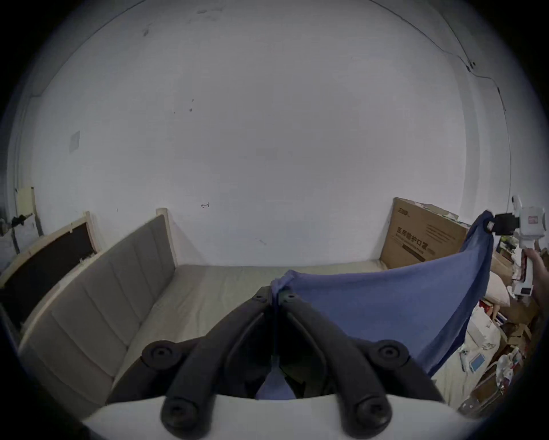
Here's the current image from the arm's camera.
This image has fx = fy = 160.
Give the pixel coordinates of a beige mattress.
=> x=207, y=285
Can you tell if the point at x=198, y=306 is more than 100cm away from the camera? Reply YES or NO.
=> NO
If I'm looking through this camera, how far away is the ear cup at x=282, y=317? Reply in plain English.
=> I don't see any ear cup in this image.
